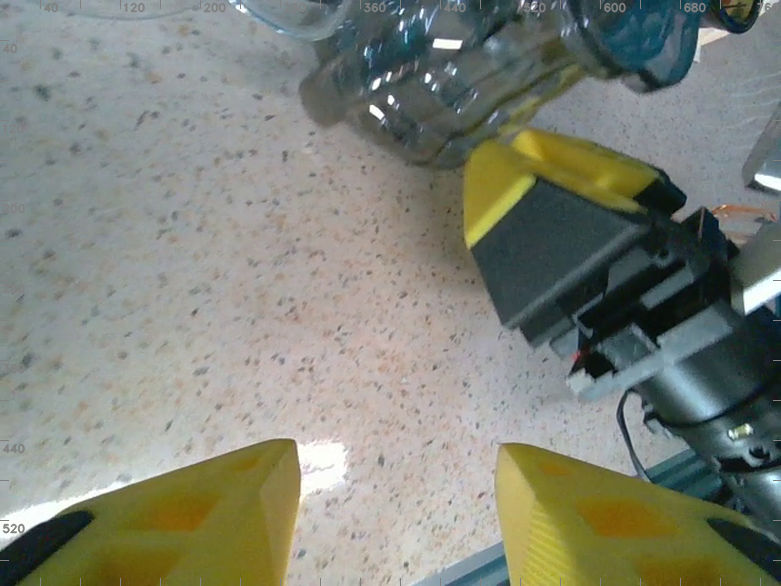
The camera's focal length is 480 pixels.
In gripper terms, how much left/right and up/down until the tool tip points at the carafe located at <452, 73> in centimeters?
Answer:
right: 1.7 centimetres; up: 6.6 centimetres
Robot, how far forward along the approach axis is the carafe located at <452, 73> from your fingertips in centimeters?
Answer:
10.8 centimetres
